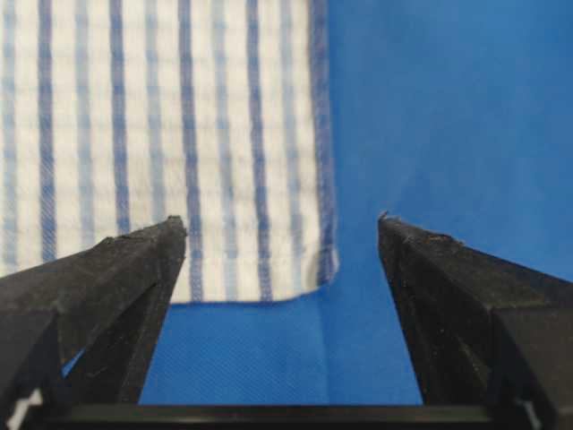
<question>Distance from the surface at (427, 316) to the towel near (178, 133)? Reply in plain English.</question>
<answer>That's roughly 12.4 cm.</answer>
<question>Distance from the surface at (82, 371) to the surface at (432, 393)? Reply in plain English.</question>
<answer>That's roughly 7.8 cm.</answer>
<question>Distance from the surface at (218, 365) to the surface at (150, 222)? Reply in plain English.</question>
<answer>That's roughly 6.0 cm.</answer>
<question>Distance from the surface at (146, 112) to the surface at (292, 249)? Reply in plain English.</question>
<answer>That's roughly 7.7 cm.</answer>
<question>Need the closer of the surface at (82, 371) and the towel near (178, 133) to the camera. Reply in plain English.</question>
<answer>The surface at (82, 371) is nearer the lens.</answer>
